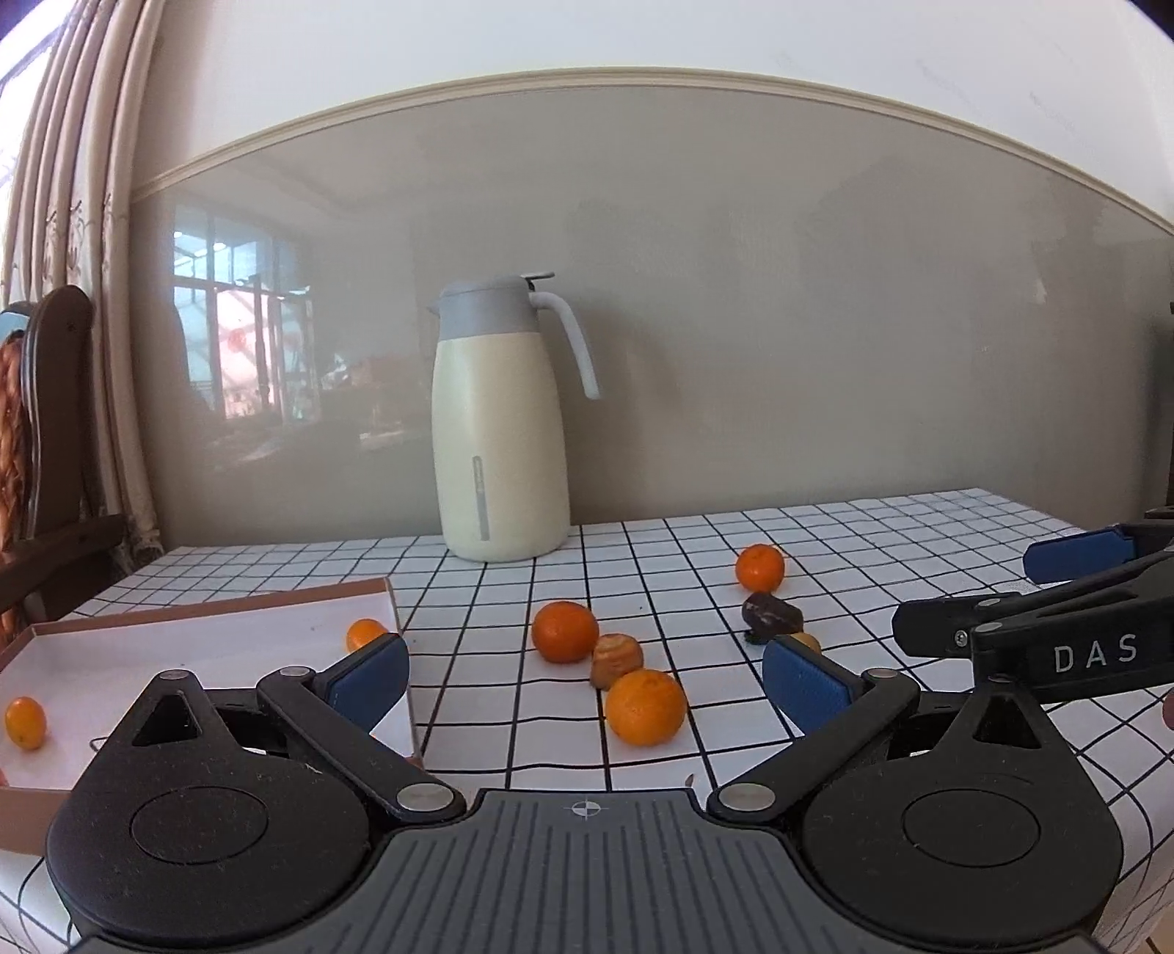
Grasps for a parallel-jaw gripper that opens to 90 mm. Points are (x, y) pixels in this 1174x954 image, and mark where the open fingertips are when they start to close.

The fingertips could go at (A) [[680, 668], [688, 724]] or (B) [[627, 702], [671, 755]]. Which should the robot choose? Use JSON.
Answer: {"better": "B", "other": "finger_hits_object"}

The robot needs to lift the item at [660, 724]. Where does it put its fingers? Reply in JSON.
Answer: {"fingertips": [[583, 707], [715, 745]]}

